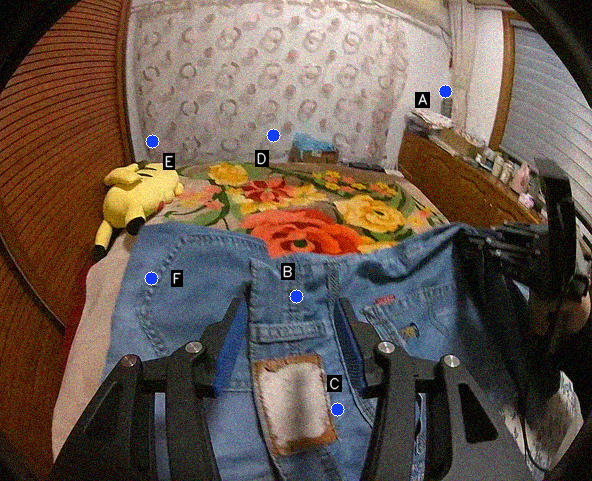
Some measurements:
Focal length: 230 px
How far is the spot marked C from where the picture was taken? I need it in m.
About 0.127 m.

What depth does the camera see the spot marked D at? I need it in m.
About 1.667 m.

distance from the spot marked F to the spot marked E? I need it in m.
About 1.889 m.

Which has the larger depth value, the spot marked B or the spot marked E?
The spot marked E.

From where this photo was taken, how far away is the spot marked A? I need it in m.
About 1.415 m.

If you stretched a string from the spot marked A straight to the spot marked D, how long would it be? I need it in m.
About 1.746 m.

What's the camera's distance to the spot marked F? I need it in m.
About 0.159 m.

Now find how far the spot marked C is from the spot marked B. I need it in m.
About 0.089 m.

